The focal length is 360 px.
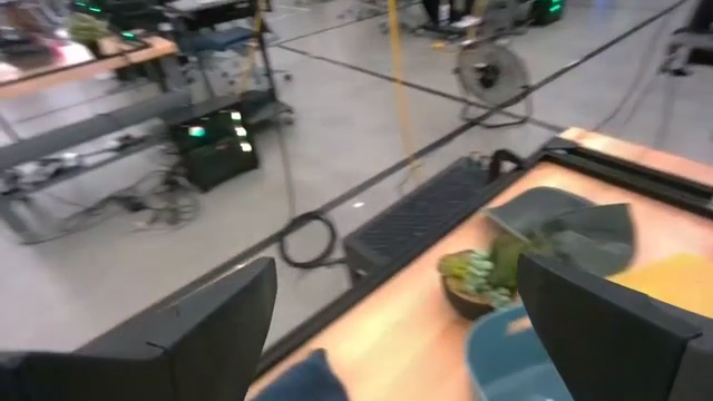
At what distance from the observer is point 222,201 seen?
2.347 m

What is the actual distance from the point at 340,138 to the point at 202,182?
41.74 inches

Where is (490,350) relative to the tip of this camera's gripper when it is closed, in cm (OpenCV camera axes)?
(13.0, 13.6, 27.3)

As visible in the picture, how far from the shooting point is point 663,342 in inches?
2.38

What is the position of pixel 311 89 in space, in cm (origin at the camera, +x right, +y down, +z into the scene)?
(-49.4, -117.9, 370.1)

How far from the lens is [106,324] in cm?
168.1

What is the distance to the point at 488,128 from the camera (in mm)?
2716

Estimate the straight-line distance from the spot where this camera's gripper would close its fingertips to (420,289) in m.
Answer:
0.464

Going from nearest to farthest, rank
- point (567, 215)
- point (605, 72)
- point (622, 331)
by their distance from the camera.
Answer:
point (622, 331), point (567, 215), point (605, 72)

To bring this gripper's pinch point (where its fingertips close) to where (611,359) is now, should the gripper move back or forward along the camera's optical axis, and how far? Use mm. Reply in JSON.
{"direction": "back", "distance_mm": 38}

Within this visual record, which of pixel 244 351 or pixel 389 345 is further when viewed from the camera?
pixel 389 345

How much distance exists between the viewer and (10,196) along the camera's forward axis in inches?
88.98

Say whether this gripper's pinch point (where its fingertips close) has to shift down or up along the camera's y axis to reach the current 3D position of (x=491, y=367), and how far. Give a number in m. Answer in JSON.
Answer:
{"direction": "down", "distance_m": 0.160}

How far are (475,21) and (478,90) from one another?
2615 millimetres

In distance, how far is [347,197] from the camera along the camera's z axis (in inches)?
87.47

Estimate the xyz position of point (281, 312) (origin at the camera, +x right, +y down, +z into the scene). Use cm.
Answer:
(-34.3, 47.3, 158.1)

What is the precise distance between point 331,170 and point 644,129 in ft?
7.110

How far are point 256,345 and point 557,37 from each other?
512.0cm

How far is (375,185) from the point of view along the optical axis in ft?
7.510

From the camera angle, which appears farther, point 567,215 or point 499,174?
point 499,174

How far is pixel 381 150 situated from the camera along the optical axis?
2618mm

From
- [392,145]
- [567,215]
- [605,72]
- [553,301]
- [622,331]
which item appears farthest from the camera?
[605,72]

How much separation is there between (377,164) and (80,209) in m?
2.064

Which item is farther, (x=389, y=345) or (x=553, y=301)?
(x=389, y=345)

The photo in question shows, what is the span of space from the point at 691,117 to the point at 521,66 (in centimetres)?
125.3

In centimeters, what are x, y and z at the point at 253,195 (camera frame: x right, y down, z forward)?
(-69.1, -5.9, 235.2)

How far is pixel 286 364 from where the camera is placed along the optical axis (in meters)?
0.475
